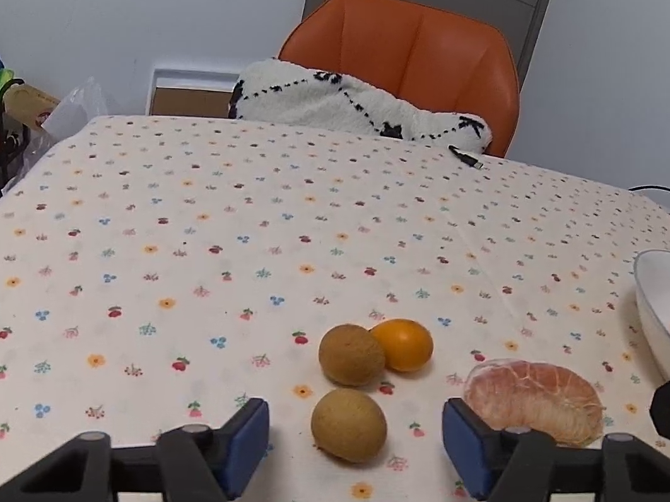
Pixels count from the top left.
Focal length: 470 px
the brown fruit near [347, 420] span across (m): 0.03
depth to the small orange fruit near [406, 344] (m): 0.20
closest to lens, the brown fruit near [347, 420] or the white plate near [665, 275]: brown fruit
